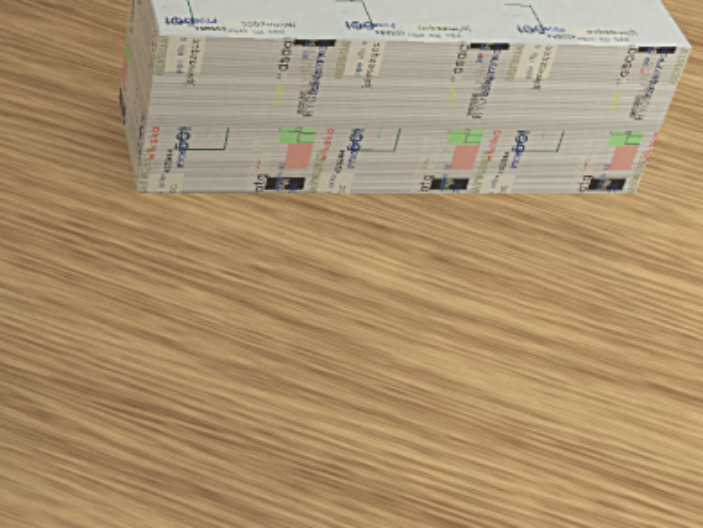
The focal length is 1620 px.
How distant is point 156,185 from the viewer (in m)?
0.643

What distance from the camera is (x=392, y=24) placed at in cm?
63.0

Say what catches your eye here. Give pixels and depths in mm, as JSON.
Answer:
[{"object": "box", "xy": [392, 74], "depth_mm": 633}]

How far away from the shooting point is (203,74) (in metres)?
0.612

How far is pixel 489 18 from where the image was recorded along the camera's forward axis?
646 millimetres

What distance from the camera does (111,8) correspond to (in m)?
0.742

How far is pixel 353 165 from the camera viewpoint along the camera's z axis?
660 millimetres
